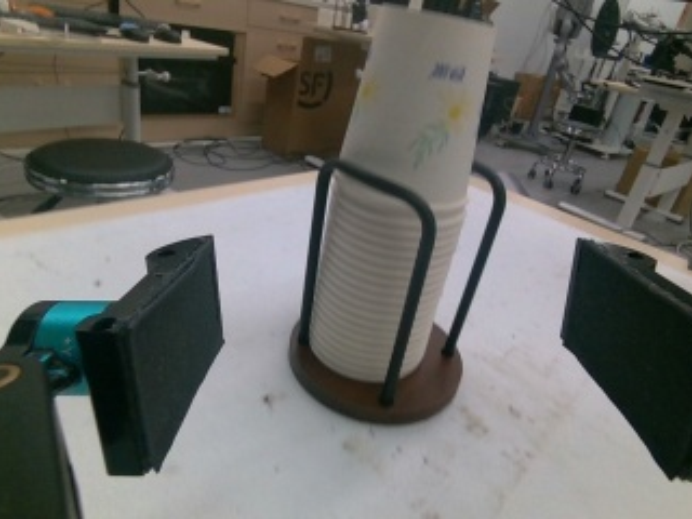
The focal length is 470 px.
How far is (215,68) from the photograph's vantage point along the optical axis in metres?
2.62

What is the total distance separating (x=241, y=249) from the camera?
0.39 metres

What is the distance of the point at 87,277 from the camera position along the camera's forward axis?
0.32 meters

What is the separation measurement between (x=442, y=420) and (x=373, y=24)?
92.95 inches

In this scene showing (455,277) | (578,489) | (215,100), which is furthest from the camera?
(215,100)

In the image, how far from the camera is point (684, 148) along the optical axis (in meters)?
2.98

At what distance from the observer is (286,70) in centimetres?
244.5

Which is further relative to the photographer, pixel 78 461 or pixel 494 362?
pixel 494 362

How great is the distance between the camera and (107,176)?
1.02 m

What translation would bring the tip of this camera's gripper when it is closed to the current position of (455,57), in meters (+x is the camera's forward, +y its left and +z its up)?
(0.080, -0.035, 0.091)

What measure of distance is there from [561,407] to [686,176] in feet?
10.41

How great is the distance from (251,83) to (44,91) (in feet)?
4.43

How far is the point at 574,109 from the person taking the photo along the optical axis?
161.47 inches

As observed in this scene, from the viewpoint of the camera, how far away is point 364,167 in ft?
0.72

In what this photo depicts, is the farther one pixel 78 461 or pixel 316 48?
pixel 316 48

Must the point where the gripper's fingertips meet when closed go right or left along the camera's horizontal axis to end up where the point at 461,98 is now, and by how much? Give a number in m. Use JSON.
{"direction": "right", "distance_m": 0.039}

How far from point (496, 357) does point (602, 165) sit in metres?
4.37

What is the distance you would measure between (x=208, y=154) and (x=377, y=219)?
8.113ft

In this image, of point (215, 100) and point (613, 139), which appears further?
point (613, 139)

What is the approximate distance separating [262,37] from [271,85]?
0.999ft

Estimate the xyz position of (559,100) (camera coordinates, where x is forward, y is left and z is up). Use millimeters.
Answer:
(4381, -2008, 1498)

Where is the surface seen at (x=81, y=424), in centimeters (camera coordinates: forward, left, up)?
(22.2, 12.5, -7.8)

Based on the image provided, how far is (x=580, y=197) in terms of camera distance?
3.02 metres

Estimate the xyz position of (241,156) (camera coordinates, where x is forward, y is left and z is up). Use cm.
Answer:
(258.7, 57.5, 56.5)

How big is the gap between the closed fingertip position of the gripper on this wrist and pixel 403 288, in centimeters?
12.5

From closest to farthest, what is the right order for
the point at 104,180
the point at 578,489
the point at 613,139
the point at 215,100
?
the point at 578,489 < the point at 104,180 < the point at 215,100 < the point at 613,139

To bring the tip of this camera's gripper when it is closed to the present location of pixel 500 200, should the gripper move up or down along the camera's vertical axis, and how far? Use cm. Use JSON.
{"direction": "up", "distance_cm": 3.9}
